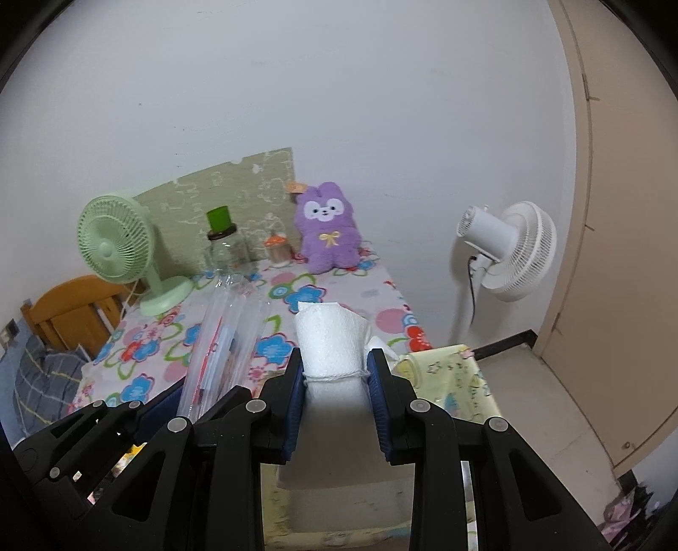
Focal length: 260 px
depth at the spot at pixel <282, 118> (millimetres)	520
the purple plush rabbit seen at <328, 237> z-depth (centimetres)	56
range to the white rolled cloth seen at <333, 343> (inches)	4
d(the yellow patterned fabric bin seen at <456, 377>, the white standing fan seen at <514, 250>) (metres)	0.50
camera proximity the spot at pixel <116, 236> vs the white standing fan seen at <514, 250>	spot at pixel <116, 236>
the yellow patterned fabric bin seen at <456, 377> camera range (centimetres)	22
